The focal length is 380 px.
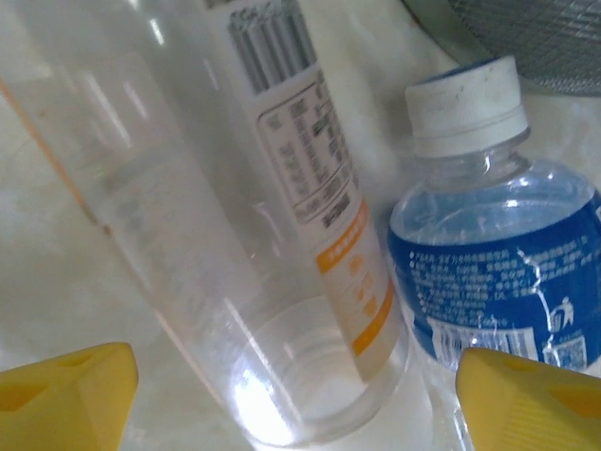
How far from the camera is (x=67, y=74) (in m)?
0.094

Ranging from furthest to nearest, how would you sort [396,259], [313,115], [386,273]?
[396,259]
[386,273]
[313,115]

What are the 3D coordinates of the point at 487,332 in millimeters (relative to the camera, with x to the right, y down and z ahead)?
(52, 30, 104)

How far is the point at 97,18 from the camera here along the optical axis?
0.306 feet

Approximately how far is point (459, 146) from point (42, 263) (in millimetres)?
121

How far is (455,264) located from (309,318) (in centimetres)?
4.8

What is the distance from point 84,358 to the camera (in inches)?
3.17

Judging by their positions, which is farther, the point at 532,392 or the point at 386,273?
the point at 386,273

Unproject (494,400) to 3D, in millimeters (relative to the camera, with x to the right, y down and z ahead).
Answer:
(41, 37, 79)

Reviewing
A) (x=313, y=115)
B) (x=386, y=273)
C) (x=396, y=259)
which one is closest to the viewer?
(x=313, y=115)

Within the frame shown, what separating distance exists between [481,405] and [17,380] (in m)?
0.098

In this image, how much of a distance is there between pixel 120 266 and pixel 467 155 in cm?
10.5

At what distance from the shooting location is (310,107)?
0.063 m

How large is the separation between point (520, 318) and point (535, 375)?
2.6cm

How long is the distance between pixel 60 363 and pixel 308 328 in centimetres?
5.3

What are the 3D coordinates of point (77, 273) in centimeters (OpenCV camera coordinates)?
(-6.6, 1.4, 10.8)

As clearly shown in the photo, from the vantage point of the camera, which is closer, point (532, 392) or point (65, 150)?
point (532, 392)

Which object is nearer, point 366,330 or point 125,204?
point 366,330

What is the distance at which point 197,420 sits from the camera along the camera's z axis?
0.450 feet

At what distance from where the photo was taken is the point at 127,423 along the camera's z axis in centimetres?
12.7

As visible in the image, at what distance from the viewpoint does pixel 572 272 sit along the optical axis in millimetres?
95

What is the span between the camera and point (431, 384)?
18.3cm

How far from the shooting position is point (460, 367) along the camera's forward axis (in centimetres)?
9.5
